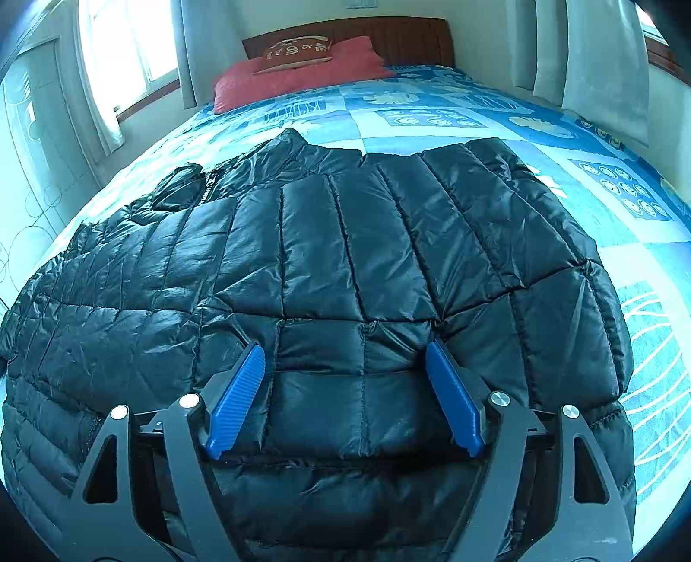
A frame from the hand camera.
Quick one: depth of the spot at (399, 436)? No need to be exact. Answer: 9 cm
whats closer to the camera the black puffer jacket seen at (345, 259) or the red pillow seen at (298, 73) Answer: the black puffer jacket
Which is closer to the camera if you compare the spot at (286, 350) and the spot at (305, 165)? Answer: the spot at (286, 350)
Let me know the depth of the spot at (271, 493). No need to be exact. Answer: 7 cm
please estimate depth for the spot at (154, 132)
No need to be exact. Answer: 130 cm
